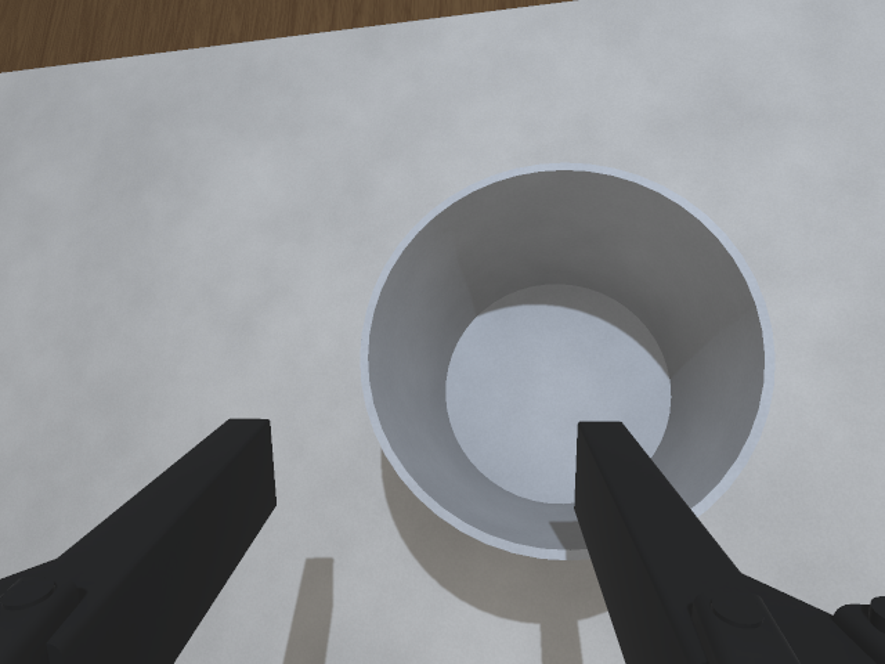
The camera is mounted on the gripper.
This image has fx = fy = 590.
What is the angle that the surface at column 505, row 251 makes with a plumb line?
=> Approximately 7°
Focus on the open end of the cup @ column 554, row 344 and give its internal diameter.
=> Approximately 9.5 centimeters
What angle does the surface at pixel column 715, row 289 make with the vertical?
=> Approximately 7°
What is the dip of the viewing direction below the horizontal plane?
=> Approximately 72°
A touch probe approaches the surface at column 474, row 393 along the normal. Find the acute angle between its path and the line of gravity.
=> Approximately 0°
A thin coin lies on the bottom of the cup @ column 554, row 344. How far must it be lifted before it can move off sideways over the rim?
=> Approximately 6.8 centimeters
